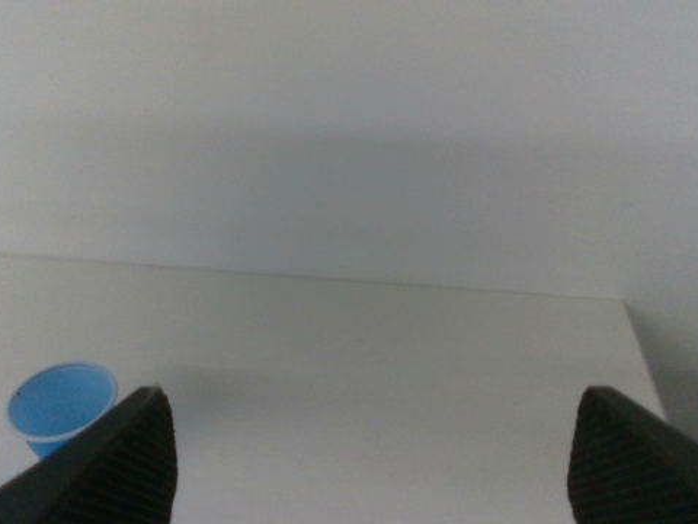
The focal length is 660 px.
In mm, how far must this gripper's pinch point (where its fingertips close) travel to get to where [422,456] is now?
408

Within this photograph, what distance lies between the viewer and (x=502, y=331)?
2.076 feet

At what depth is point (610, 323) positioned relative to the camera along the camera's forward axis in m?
0.64

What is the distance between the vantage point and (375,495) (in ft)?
1.56

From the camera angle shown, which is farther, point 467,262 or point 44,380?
point 467,262

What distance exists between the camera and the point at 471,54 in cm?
54.7

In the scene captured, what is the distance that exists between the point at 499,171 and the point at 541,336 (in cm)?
16.1

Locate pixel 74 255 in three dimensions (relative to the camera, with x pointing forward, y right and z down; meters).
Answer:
(0.705, -0.297, -0.007)

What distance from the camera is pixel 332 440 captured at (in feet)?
1.69

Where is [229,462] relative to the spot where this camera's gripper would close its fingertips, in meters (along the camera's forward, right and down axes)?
(0.377, -0.095, 0.119)

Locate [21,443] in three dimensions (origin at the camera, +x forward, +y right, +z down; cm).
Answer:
(51.1, -25.8, 14.2)

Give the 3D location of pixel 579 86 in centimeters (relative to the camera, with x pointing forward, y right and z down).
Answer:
(55.5, 19.1, -14.5)

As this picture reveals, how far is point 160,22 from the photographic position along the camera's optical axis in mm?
556

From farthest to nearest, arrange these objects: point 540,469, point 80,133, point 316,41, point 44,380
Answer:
point 80,133 > point 316,41 > point 540,469 > point 44,380

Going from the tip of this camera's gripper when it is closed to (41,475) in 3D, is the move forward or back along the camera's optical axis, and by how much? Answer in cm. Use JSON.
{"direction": "back", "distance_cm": 3.4}

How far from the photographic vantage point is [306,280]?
2.286 ft

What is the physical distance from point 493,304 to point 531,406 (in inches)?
5.41

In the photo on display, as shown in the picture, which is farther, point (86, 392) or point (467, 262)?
point (467, 262)

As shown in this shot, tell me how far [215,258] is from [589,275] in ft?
1.24

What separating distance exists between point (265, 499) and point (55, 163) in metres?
0.39

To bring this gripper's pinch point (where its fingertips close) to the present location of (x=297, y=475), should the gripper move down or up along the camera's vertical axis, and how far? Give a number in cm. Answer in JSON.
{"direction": "down", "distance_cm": 12.6}

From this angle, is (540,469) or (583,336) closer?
(540,469)

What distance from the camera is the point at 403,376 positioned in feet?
1.90

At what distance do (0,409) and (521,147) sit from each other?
1.637 feet

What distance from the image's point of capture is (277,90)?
58.0 centimetres

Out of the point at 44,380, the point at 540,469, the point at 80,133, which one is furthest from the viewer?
the point at 80,133

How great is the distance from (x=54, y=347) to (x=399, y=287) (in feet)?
1.12
